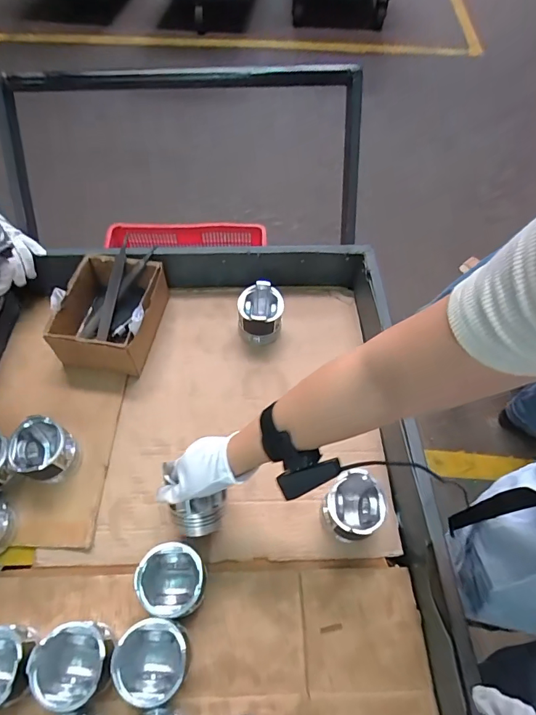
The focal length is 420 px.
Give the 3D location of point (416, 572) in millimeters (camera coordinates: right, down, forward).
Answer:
(215, 313, 629)

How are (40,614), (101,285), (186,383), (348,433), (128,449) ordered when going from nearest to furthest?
(348,433) < (40,614) < (128,449) < (186,383) < (101,285)

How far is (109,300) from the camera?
0.785 metres

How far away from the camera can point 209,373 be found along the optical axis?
794 millimetres

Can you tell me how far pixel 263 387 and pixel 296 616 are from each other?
0.359m

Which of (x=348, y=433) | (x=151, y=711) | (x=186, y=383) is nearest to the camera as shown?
(x=348, y=433)

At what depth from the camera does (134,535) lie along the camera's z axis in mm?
636

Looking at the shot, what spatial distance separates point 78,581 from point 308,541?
33.6 cm

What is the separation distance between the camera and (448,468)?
53.01 inches

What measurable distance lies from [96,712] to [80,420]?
39.5 centimetres

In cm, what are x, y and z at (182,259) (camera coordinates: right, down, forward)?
(-17.4, -19.8, 84.4)

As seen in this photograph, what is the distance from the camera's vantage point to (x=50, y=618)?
577 mm

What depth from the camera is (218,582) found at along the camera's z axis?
61.0 centimetres

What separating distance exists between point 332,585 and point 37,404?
1.831ft

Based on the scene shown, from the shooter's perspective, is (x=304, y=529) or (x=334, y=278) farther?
(x=334, y=278)

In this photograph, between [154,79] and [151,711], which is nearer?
[151,711]

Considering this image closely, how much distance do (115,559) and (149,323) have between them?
379mm

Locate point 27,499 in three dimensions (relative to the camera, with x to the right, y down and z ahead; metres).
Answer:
(-0.374, 0.220, 0.651)

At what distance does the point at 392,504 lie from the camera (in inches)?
26.63

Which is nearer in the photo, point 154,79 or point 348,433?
point 348,433

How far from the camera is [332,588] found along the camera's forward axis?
0.610 metres

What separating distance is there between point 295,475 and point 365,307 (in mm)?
516

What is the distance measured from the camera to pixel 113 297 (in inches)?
30.98
